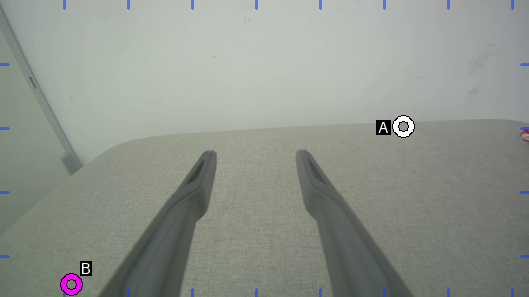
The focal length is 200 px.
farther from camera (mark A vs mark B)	Mark A
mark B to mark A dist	63 cm
